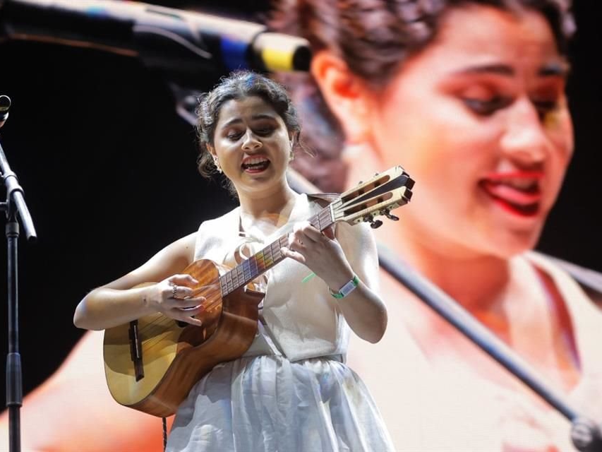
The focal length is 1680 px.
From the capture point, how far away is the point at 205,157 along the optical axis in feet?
16.0

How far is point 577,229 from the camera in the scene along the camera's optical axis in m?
6.85

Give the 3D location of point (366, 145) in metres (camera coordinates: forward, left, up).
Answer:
(6.68, -0.26, 0.32)

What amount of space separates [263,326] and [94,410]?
2245mm

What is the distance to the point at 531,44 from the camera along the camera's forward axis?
22.3 feet

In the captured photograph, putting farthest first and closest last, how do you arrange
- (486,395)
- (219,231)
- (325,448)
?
(486,395)
(219,231)
(325,448)

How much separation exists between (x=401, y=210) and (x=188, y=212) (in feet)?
2.80

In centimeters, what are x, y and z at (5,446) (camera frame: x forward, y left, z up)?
(620, 109, -81)

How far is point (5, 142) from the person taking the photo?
671 centimetres

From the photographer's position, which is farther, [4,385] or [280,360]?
[4,385]

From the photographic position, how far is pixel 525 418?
244 inches

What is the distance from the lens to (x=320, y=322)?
3998 millimetres

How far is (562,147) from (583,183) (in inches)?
7.5

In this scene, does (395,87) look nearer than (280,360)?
No

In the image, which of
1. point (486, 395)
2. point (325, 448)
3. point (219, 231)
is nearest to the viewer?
point (325, 448)

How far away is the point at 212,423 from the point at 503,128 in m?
3.05

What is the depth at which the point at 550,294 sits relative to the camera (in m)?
6.58

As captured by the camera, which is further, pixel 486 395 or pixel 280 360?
pixel 486 395

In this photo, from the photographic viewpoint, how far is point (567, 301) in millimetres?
6584

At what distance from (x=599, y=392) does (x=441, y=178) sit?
1027 millimetres

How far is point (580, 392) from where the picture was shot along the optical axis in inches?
249

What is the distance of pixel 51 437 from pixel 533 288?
6.39 ft

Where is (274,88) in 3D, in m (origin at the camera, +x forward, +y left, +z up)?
(4.45, 0.07, 0.36)
